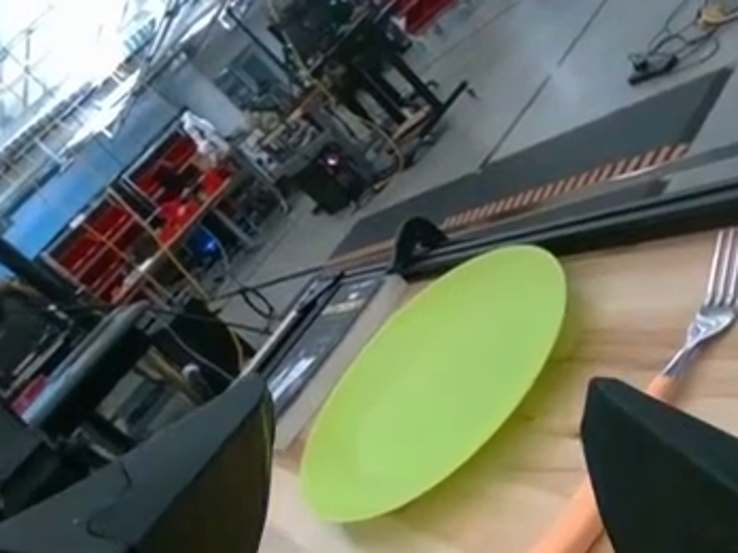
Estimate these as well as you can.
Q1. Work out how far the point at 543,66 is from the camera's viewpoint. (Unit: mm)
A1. About 4598 mm

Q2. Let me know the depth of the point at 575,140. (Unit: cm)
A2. About 331.3 cm

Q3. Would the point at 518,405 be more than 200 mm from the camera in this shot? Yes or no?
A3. Yes

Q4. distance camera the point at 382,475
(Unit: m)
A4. About 0.475 m

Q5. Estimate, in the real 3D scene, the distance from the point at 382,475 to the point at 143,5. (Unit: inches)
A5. About 199.1 in

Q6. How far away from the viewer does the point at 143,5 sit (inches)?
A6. About 190.1 in

